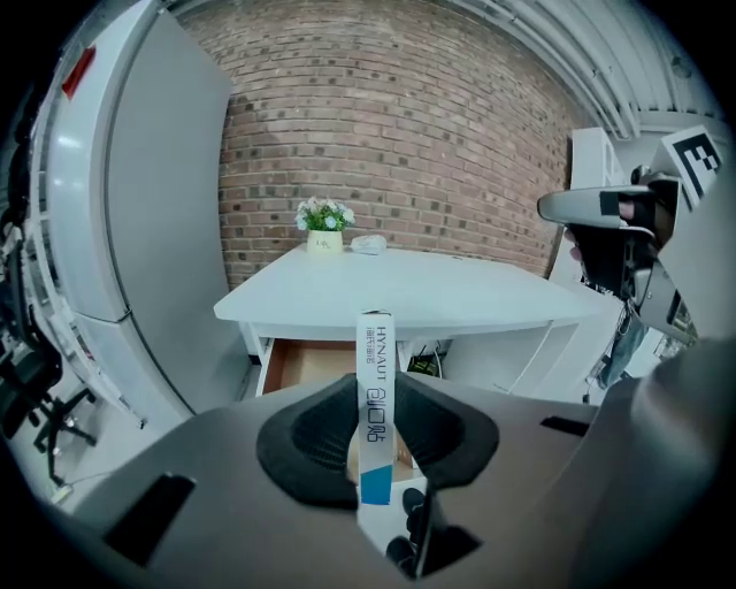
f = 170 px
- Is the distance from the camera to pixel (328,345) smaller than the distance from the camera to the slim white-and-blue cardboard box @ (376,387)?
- no
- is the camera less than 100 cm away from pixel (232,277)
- yes
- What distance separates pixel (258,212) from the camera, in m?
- 0.630 m
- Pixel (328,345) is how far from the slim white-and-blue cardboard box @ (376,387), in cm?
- 39.7 cm
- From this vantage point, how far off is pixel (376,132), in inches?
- 22.3 in
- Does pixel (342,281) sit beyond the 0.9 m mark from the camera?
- no
